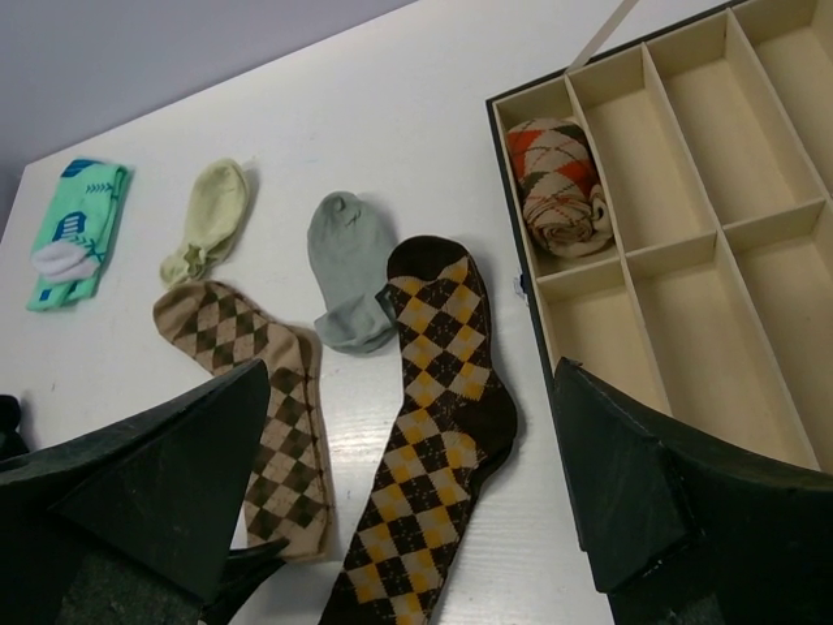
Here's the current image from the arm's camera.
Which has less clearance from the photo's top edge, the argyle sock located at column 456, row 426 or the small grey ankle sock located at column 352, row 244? The small grey ankle sock.
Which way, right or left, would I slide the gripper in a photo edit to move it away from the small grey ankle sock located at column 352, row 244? Right.
